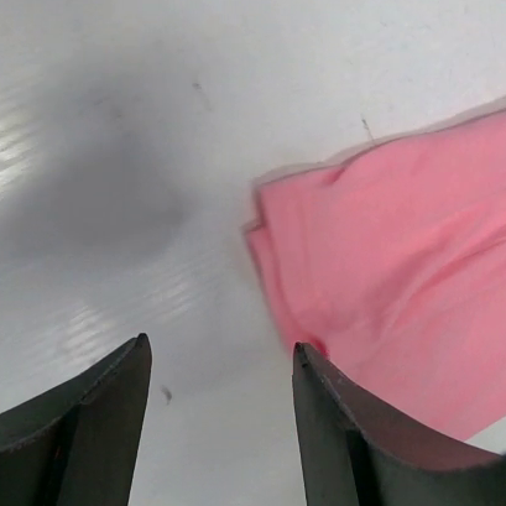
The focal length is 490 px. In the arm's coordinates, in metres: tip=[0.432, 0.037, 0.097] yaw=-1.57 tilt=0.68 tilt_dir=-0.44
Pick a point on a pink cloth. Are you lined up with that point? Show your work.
Pink cloth: at (457, 265)
Going straight down, the gripper lands at: (168, 283)
Gap right in the picture: about 0.172 m
Gap up in the picture: about -0.003 m
Picture right, in the arm's axes = (cos(yaw), sin(yaw)) = (cos(-1.57), sin(-1.57)) = (0.001, -1.000)
Picture up, in the arm's axes = (-sin(yaw), cos(yaw)) = (1.000, 0.001)
Move = gap right * picture right + gap up * picture up = 0.172 * (0.001, -1.000) + (-0.003) * (1.000, 0.001) = (-0.003, -0.172) m
Target = tip + move = (0.432, 0.037) + (-0.003, -0.172) = (0.429, -0.135) m
Distance to move = sqrt((-0.003)^2 + (-0.172)^2) = 0.172 m
Lined up (within 0.02 m)? 0.172 >= 0.02, so no
